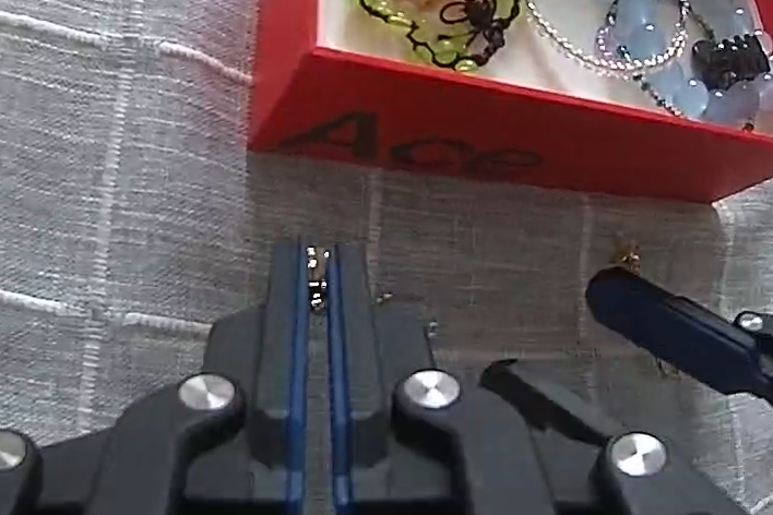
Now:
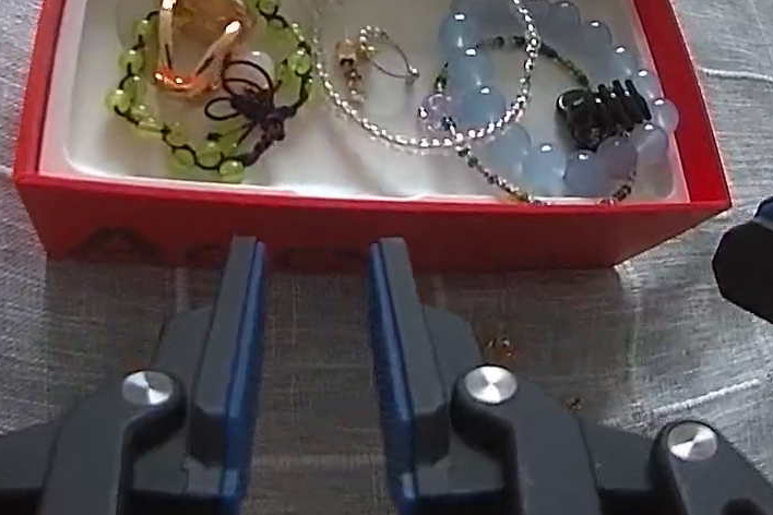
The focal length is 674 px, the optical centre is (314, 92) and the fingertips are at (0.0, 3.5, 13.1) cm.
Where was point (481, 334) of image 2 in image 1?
[616, 248]
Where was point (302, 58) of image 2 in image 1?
out of view
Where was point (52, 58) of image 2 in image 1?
out of view
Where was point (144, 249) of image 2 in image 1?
[365, 140]
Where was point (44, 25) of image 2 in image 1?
out of view
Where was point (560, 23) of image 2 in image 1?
out of view
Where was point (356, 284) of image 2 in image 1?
[526, 193]
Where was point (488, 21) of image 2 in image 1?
out of view
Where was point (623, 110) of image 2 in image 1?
[753, 60]
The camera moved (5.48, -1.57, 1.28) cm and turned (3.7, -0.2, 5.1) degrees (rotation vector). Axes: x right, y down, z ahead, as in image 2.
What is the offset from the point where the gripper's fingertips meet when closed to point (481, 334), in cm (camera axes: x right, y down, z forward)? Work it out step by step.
Same point in image 1: (616, 248)
Lens distortion: too large to triangulate
Depth ≈ 18.1 cm
Right of the camera ≈ 4.8 cm
Down from the camera ≈ 7.0 cm
From the fingertips = (right, down, depth) - fingertips = (4.8, 7.0, 18.1) - (0.0, 3.5, 13.1) = (4.8, 3.5, 5.0) cm
Between the fingers? no
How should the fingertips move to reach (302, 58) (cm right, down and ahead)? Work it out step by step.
Same point in image 1: out of view, so can't triangulate
Depth ≈ 16.3 cm
Right of the camera = (x - centre x) * depth / focal length = (302 - 314) * 16.3 / 674 = -0.3 cm
Down from the camera = (y - centre y) * depth / focal length = (58 - 92) * 16.3 / 674 = -0.8 cm
From the fingertips = (right, down, depth) - fingertips = (-0.3, -0.8, 16.3) - (0.0, 3.5, 13.1) = (-0.3, -4.3, 3.2) cm
Between the fingers? no
